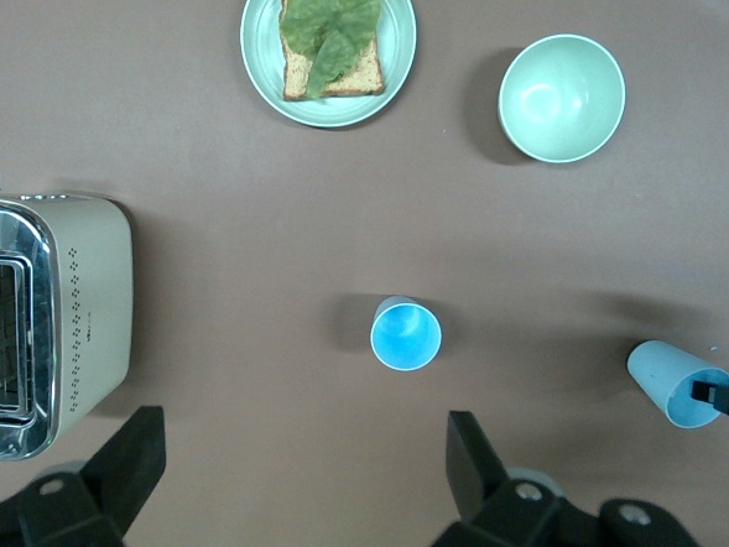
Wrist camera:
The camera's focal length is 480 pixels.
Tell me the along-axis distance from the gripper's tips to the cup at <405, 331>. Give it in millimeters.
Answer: Around 424 millimeters.
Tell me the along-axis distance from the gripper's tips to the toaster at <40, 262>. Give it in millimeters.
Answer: Around 271 millimeters.
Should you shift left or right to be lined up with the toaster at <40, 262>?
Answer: Left.
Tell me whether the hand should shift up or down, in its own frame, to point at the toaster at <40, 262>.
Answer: Up.
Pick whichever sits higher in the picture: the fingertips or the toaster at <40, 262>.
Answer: The toaster at <40, 262>.
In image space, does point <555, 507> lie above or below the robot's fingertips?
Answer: Below.
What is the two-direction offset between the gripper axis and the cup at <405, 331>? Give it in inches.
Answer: Right by 3.7 inches, down by 2.7 inches.
